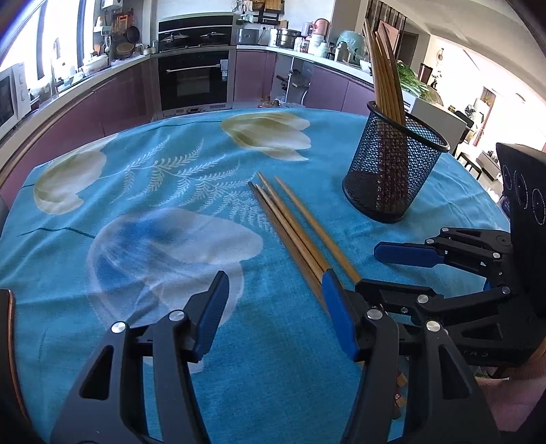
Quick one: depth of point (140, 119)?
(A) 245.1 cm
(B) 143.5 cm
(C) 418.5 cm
B
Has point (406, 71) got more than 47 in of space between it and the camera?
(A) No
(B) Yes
A
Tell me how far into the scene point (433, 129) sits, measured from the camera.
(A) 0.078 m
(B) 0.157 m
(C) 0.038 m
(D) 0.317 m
B
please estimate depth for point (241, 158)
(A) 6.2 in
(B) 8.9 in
B
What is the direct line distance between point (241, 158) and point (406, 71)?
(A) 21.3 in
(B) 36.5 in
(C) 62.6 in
B
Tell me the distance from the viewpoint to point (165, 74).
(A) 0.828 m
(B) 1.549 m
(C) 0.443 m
B
